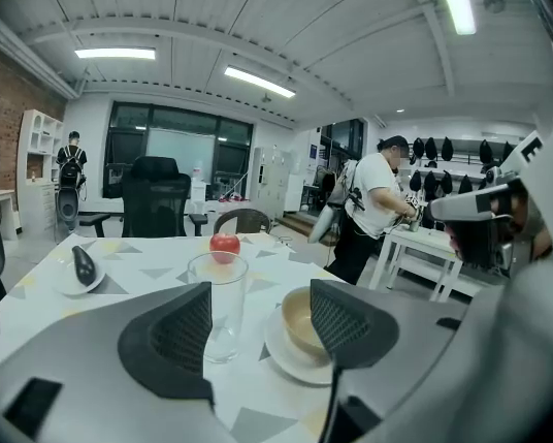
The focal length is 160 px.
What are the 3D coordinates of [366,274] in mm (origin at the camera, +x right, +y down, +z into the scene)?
(1270, 753, 2020)

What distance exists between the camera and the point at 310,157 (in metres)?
4.825

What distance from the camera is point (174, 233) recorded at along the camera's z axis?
3.315 feet

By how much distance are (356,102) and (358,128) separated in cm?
418.6

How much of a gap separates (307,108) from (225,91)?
2000mm

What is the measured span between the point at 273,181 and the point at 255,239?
3.435m

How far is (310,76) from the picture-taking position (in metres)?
1.941

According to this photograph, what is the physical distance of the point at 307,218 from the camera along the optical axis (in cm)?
394.3

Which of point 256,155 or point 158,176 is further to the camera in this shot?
point 256,155

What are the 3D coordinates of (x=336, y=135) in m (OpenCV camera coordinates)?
(2.405, -3.284, 5.370)

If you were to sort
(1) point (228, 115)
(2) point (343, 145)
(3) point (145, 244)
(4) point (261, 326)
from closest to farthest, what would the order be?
1. (4) point (261, 326)
2. (3) point (145, 244)
3. (1) point (228, 115)
4. (2) point (343, 145)

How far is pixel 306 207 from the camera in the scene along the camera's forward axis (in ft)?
15.985

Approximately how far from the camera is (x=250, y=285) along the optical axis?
318 millimetres

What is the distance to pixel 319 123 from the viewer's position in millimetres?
3557

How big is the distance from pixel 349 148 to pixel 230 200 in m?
5.399

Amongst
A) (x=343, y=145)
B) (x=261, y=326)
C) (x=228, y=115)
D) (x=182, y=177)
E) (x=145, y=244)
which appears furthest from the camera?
(x=343, y=145)

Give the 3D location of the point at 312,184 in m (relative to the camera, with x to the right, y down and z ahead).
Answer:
(1.209, -1.240, 5.098)

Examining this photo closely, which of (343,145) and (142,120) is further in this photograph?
(343,145)

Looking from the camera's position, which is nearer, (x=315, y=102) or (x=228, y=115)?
(x=315, y=102)

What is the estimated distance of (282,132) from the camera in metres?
4.113

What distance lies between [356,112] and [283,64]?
187.9 cm

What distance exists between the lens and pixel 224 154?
3.700m

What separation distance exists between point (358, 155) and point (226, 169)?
5.850 meters
